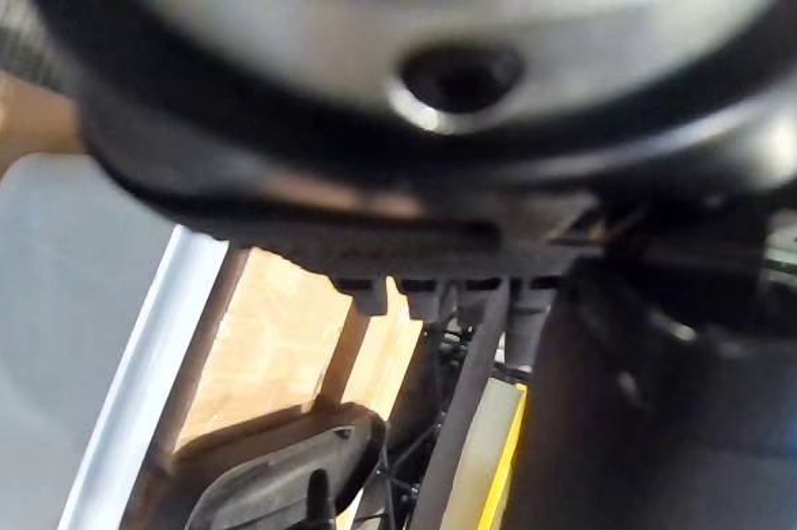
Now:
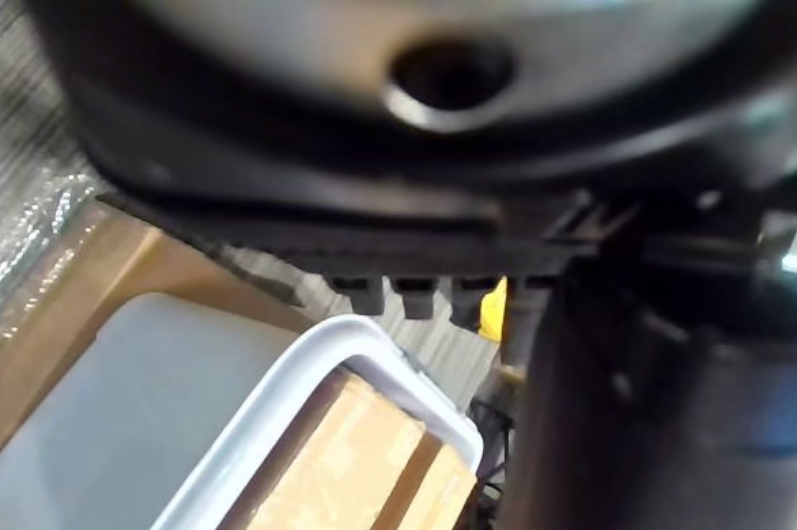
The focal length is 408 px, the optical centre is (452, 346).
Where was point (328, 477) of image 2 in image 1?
[277, 287]
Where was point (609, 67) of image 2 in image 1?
moved
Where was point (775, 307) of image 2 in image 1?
on the gripper
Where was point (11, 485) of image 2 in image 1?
out of view
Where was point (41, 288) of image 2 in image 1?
out of view
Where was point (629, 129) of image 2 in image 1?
on the gripper
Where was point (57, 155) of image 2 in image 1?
out of view
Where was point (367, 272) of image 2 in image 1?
on the gripper
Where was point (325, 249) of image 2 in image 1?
on the gripper
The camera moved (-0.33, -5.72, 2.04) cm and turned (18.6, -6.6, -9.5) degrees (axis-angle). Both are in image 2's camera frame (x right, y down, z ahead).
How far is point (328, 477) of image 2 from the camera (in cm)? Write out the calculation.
Match in image 1: (277, 287)
Lens distortion: small
With the camera's turn undone = (277, 287) rotated by (-18.6, 6.6, 9.5) degrees = (332, 397)
Parallax in y = 397 - 477 = -80 px
Pixels from centre = 397 - 346 = 51 px
Depth = (focal length * move down - pixels from centre * move ahead) / parallax = (408 * (-5.72) - 51 * 2.04) / (-80) = (-2333.76 - 104.04) / (-80) = -2437.8 / (-80) = 30.5 cm
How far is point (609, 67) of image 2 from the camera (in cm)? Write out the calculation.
Match in image 1: it moved, so can't triangulate
Depth by eye: about 4.3 cm
